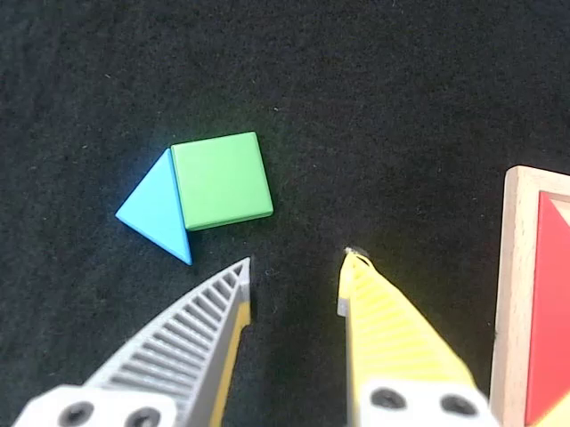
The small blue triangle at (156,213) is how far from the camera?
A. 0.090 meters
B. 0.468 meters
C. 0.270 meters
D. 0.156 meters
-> D
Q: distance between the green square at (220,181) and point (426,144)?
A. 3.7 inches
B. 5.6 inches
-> A
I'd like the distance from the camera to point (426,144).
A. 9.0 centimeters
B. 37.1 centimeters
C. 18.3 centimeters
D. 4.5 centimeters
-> C
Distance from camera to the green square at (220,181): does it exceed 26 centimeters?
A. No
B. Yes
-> A
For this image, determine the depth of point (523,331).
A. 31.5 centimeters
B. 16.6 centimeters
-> B
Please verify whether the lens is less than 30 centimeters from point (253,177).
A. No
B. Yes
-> B
